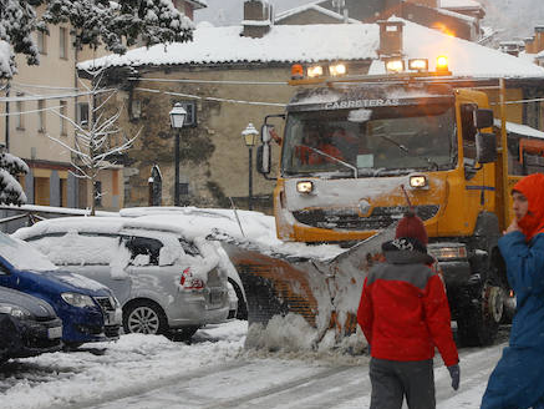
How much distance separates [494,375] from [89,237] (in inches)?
482

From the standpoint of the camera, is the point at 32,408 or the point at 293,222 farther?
the point at 293,222

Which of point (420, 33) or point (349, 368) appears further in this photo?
point (420, 33)

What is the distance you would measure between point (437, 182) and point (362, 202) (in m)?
0.91

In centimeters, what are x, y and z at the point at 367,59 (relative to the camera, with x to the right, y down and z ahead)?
(373, -564, 4984)

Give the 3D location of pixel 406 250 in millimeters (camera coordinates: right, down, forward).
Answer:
(802, 271, 7626)

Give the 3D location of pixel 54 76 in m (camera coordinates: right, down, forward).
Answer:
(-9.04, -5.30, 54.16)

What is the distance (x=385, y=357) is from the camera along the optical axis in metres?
7.56

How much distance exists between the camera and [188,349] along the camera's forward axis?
1647 centimetres

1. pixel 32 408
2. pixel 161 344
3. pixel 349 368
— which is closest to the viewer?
pixel 32 408

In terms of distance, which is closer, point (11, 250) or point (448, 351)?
point (448, 351)

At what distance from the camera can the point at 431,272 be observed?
25.1ft

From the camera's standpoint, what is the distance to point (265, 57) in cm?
5451

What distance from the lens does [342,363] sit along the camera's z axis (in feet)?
47.1

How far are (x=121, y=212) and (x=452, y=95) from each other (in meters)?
17.3

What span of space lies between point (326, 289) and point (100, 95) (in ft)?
137

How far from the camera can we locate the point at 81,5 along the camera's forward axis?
1233 centimetres

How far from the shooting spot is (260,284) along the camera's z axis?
15179mm

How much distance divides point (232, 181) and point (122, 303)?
37.0 m

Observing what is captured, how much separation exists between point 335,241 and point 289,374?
214cm

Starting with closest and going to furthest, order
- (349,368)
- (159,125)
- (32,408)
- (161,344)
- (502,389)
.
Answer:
(502,389) < (32,408) < (349,368) < (161,344) < (159,125)

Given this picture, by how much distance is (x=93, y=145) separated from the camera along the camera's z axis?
165 ft

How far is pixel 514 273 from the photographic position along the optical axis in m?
6.62
